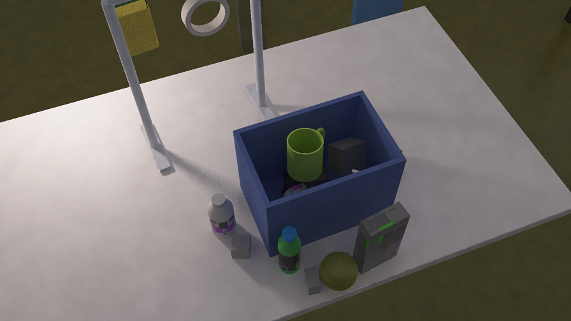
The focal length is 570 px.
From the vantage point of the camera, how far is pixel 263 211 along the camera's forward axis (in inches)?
44.02

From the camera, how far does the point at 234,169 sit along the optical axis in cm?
138.7

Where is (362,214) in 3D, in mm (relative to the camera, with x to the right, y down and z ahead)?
(171, 121, 1259)

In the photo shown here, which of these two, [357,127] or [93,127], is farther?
[93,127]

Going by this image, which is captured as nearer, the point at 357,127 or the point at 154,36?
the point at 154,36

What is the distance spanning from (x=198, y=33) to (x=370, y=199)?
0.50 meters

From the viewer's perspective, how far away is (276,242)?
120.7cm

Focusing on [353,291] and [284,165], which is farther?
[284,165]

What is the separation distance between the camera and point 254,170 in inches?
44.12

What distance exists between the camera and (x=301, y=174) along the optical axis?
1.19 meters

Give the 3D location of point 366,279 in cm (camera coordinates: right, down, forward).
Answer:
(17.4, 25.8, 122.1)

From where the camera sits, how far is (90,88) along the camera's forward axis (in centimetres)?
270.9

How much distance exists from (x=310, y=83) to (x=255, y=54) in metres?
0.26

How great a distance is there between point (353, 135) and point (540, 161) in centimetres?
47.3

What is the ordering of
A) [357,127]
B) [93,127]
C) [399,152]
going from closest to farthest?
[399,152] → [357,127] → [93,127]

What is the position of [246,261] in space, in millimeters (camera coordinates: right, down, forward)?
(-85, 223, 1248)

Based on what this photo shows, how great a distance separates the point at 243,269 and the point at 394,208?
360 mm

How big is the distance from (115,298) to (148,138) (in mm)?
390

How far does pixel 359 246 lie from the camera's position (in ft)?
3.80

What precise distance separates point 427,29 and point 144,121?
2.860 ft

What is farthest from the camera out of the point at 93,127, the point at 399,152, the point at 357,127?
the point at 93,127

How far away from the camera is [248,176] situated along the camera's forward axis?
1.16 m

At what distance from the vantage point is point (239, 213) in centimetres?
131.6
